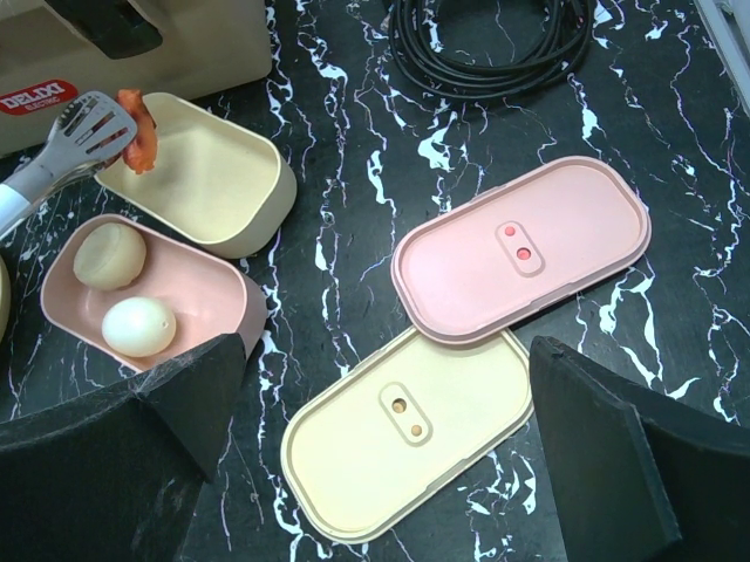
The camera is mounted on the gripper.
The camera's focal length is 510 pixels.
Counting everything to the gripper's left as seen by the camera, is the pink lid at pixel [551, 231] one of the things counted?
No
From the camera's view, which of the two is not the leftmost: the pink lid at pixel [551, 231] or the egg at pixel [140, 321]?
The pink lid
